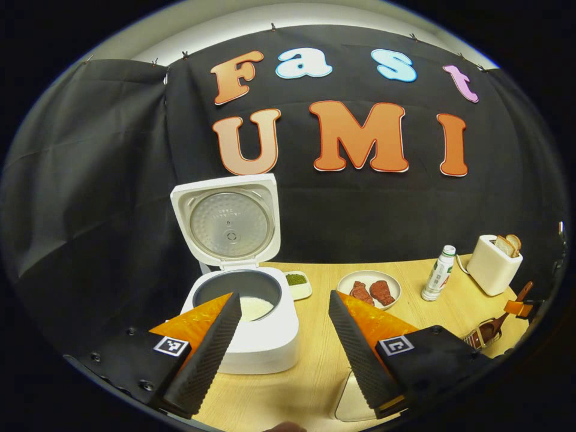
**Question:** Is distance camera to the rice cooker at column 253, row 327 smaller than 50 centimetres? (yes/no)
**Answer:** Yes

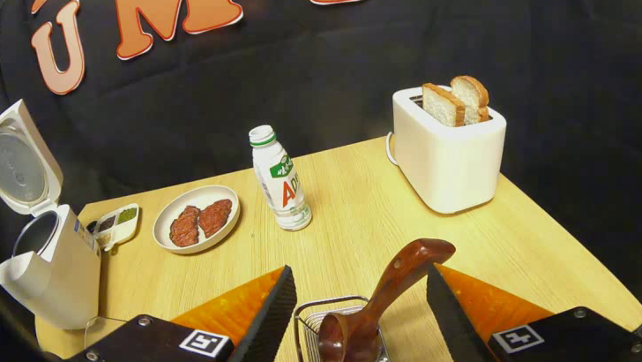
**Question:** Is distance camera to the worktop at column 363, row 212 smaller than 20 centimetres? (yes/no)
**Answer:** No

